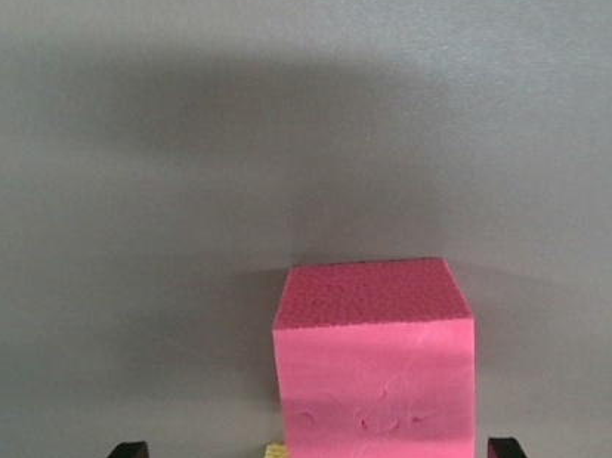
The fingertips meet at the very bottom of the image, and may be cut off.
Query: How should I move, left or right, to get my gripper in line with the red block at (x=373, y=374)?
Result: right
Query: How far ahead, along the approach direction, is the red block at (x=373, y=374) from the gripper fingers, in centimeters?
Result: 1.0 cm
